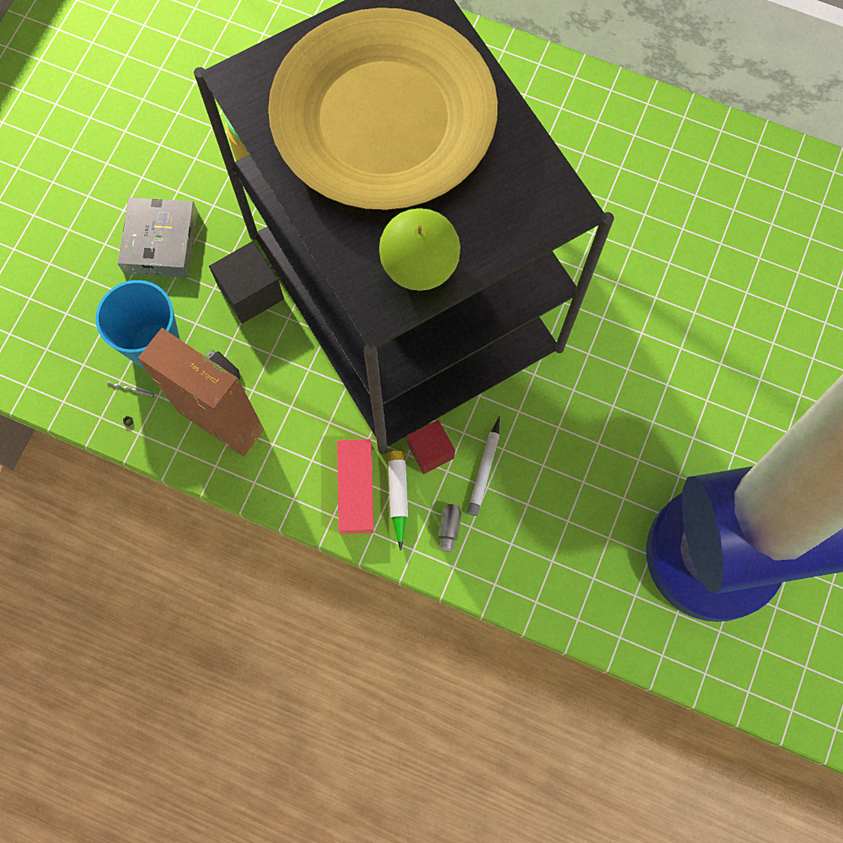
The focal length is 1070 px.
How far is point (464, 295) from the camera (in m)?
0.87
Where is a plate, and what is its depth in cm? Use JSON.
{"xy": [383, 108], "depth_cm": 91.2}
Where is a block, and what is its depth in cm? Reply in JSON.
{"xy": [355, 486], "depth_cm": 112.8}
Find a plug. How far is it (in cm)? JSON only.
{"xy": [449, 527], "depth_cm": 111.7}
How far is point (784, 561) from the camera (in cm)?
91.3
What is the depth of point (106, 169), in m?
1.26
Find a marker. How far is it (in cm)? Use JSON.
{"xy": [484, 469], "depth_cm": 114.4}
